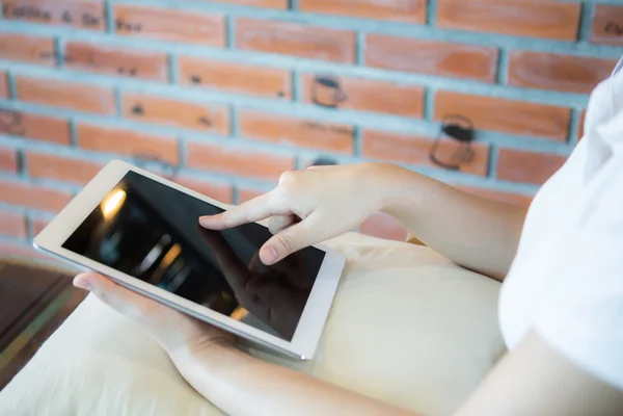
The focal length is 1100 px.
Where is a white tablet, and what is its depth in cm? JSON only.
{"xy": [195, 260], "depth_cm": 94.9}
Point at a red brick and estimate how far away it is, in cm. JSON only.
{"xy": [506, 114], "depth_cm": 131.2}
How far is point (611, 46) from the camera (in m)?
1.236
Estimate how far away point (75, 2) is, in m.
1.402
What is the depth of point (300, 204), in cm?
96.9
